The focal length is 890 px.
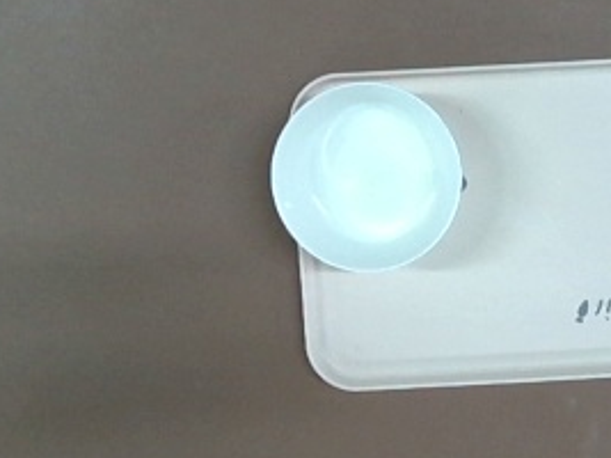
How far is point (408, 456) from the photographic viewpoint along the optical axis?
0.638 meters

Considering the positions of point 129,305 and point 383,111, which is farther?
point 129,305

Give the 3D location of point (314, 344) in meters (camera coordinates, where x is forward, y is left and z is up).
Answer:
(0.633, -0.008, -0.081)

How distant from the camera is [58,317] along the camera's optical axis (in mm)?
658

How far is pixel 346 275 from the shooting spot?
623 millimetres

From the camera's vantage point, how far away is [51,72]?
63.1 cm

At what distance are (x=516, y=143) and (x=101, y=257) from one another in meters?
0.298

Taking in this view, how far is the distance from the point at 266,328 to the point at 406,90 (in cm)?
19.3

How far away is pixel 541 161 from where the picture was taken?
1.938 ft

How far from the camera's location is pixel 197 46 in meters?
0.613

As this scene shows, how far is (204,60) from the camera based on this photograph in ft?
2.016

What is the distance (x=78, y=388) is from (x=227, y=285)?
0.431 feet

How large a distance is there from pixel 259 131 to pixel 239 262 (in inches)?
3.63

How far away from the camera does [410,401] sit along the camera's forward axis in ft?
2.071

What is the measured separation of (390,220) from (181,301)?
0.160 metres

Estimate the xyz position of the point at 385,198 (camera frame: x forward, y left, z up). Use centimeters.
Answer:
(59.4, -5.4, 2.1)

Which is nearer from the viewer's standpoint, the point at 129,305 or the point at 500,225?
the point at 500,225

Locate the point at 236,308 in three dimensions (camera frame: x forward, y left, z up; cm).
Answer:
(63.8, 4.6, -5.5)

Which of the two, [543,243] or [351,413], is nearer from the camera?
[543,243]

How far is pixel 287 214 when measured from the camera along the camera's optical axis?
57.2cm

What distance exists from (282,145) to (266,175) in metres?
0.056
